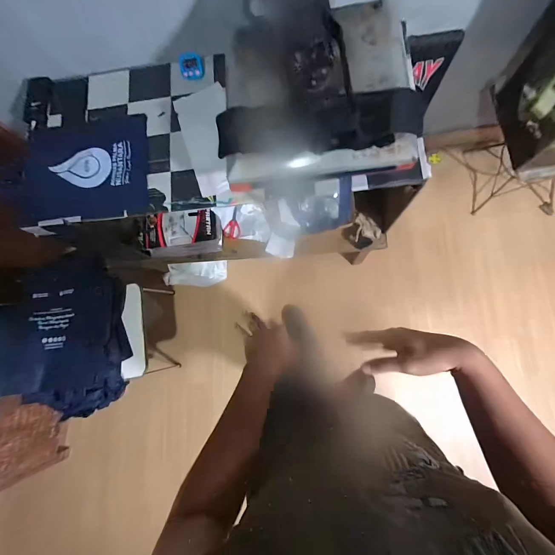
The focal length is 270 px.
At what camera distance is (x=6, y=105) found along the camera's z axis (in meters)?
1.13

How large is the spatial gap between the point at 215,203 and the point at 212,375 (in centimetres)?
108.3

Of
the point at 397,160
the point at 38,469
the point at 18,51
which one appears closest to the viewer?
the point at 397,160

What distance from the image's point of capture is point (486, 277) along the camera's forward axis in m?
1.38

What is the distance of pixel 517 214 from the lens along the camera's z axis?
132.1cm

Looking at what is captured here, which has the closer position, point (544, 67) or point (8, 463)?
point (544, 67)

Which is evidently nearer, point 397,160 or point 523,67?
point 397,160

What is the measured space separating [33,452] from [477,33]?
9.580ft

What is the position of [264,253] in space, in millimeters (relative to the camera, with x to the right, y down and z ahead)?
(-61, -110, 1250)

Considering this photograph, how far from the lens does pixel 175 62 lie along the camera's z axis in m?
0.89

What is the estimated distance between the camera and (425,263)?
4.567ft

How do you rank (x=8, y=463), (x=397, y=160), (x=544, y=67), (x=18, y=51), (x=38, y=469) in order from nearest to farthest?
(x=397, y=160) < (x=544, y=67) < (x=18, y=51) < (x=8, y=463) < (x=38, y=469)

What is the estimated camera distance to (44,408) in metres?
1.32

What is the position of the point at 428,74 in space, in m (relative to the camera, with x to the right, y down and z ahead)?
(0.558, -0.752, 1.015)

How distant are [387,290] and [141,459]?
1689 millimetres

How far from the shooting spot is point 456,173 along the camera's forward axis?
5.101 feet

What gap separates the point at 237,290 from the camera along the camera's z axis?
5.267 ft

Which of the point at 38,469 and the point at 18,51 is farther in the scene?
the point at 38,469

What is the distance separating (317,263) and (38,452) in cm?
169.4

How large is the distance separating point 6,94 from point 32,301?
2.840 feet

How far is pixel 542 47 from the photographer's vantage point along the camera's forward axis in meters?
0.83

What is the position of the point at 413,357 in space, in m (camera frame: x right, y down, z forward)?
(0.191, 0.111, 0.383)

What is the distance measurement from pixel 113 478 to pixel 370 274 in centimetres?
181.8
